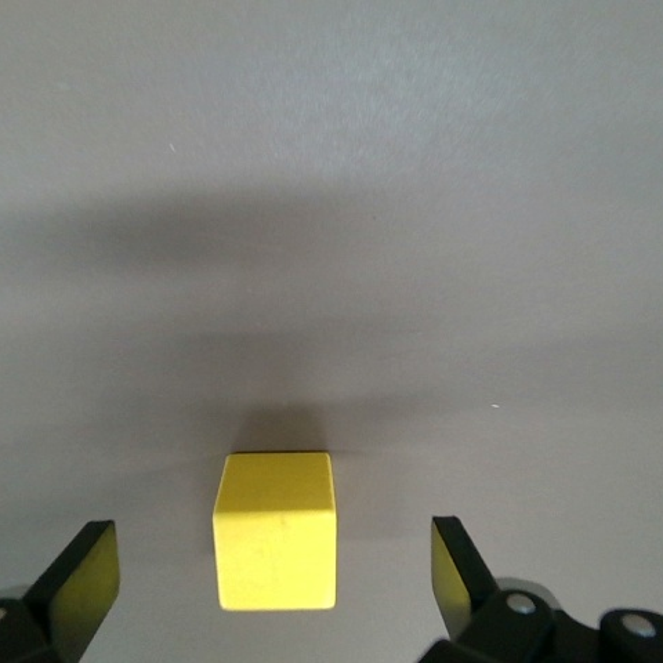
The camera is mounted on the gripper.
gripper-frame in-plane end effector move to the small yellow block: Left: 0.1 inches; down: 0.9 inches.
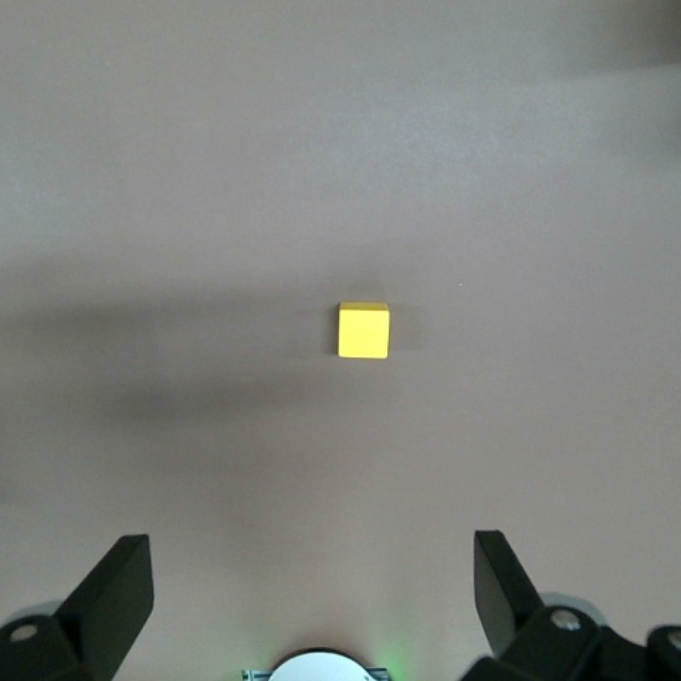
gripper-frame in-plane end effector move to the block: Right: 1.1 inches; up: 1.0 inches.
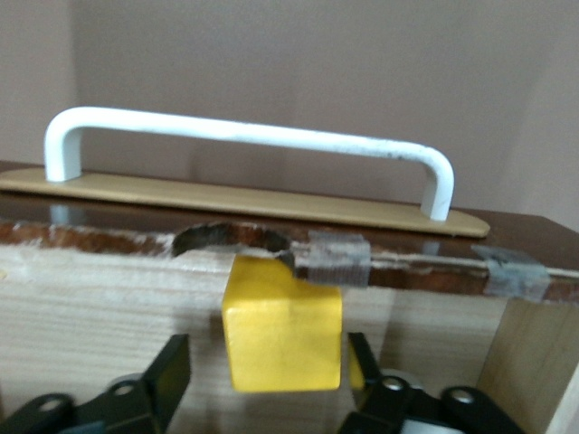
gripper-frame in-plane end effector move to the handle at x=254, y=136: Left: 0.1 inches; up: 3.7 inches.
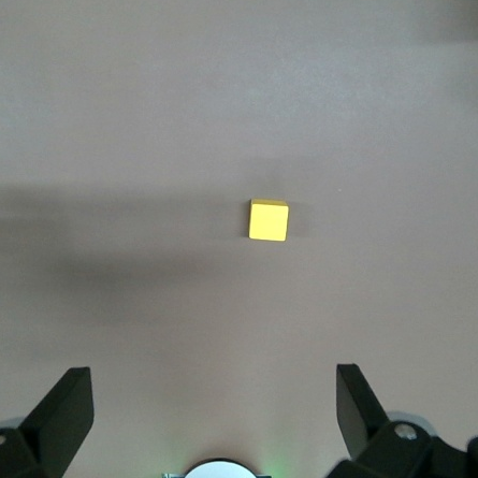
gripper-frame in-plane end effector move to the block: Right: 2.0 inches; up: 0.5 inches.
